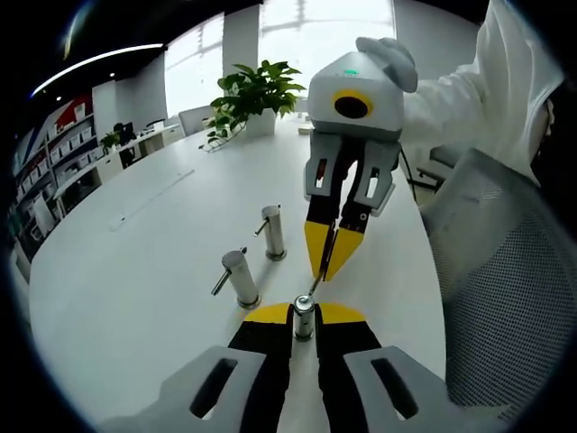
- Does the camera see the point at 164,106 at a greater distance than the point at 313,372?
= Yes.
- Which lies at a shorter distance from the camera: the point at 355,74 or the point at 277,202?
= point at 355,74
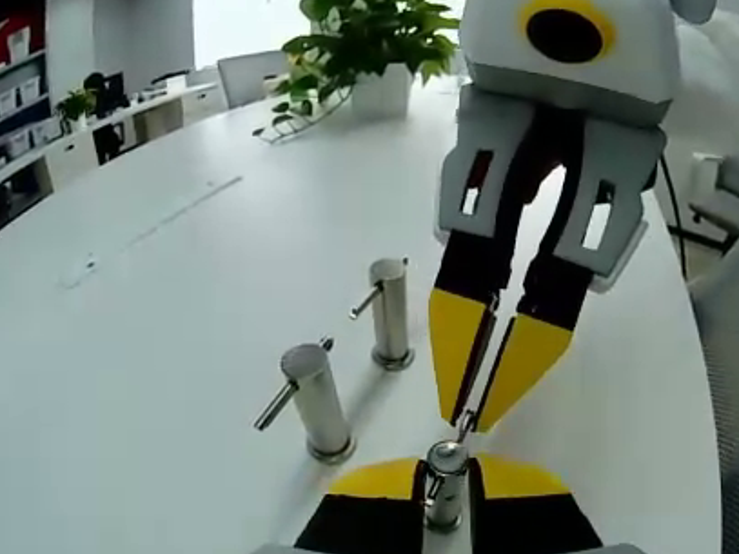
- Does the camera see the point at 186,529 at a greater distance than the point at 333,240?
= No.
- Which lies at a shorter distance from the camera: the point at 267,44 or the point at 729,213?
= point at 729,213
